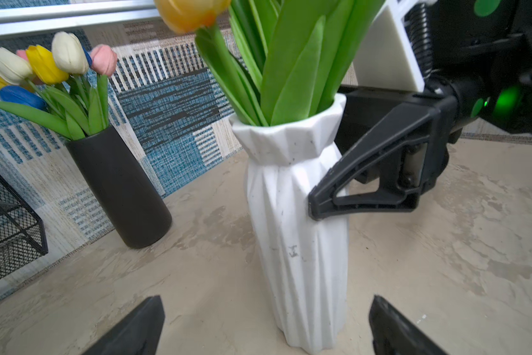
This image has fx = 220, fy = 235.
the cream tulip near (x=67, y=51) z-depth: 27.2 cm
the black vase real-world length: 20.7 cm
the black vase-the broad leaf near (x=291, y=109) closer to camera: The broad leaf
